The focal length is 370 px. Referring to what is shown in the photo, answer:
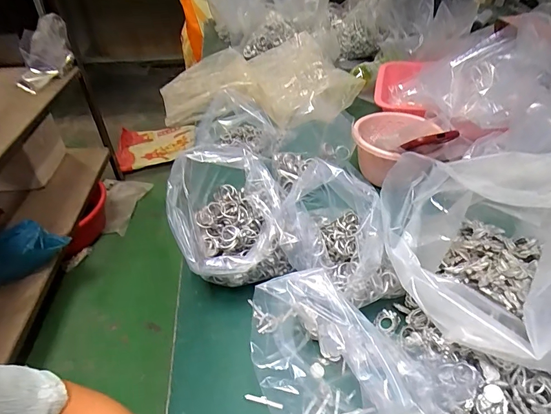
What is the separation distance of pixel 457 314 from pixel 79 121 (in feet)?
7.301

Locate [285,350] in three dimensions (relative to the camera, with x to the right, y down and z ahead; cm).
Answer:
(1.0, 13.8, 35.9)

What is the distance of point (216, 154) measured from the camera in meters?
0.427

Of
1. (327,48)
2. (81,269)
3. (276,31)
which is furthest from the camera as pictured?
(81,269)

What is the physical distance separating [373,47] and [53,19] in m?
1.071

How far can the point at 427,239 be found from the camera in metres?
0.404

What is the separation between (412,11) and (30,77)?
3.866 ft

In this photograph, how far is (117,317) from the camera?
1250 millimetres

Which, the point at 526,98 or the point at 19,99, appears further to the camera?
the point at 19,99

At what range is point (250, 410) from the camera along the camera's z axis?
364 mm

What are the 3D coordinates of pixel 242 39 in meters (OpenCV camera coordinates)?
(-0.089, -0.454, 1.006)

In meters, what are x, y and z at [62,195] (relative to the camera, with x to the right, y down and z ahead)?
(-0.816, -0.046, 1.421)

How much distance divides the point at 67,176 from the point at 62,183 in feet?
0.109

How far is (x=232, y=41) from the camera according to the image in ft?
3.657

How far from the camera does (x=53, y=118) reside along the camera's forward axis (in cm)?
177.1

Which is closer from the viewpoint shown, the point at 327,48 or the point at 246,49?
the point at 327,48

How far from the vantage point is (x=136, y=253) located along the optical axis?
1527 millimetres

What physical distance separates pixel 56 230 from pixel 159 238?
1.369 feet

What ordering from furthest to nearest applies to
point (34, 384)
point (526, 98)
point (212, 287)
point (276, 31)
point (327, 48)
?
1. point (276, 31)
2. point (327, 48)
3. point (526, 98)
4. point (212, 287)
5. point (34, 384)

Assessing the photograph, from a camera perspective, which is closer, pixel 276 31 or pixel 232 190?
pixel 232 190

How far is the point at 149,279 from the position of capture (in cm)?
139.8

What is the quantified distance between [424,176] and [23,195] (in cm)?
144.3

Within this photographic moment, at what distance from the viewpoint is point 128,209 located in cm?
164.8
